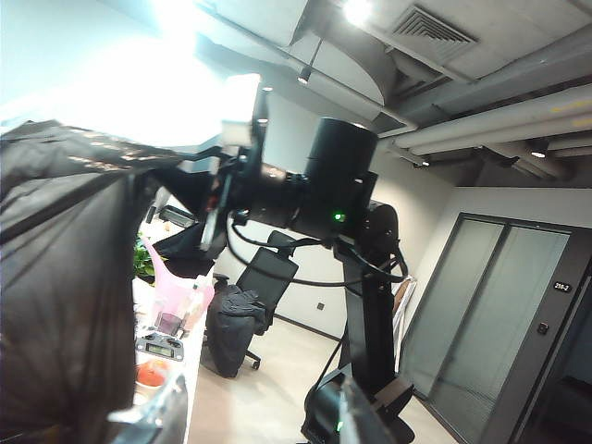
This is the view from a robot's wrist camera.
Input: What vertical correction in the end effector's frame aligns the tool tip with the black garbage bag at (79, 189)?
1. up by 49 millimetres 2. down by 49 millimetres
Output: 2. down by 49 millimetres
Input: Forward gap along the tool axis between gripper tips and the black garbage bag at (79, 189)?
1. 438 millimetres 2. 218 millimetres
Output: 2. 218 millimetres
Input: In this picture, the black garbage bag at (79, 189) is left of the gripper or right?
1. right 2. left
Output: 2. left
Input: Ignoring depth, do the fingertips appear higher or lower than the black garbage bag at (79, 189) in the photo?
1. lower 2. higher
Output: 1. lower
